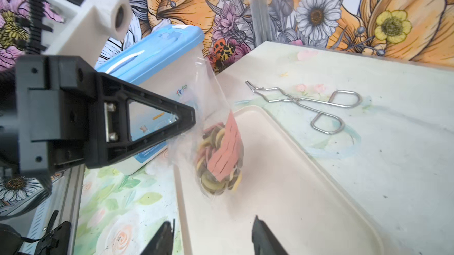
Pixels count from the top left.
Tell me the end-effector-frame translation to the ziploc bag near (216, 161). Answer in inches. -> Right 0.1in; down 1.2in; forward 3.9in
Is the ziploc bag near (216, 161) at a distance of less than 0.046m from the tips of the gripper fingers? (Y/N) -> N
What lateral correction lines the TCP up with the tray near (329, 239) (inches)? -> Right 5.3in
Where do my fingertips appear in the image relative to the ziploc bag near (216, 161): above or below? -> Below
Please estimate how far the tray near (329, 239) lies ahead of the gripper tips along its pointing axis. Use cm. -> 6.4cm
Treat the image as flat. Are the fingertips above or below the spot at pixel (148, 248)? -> Above
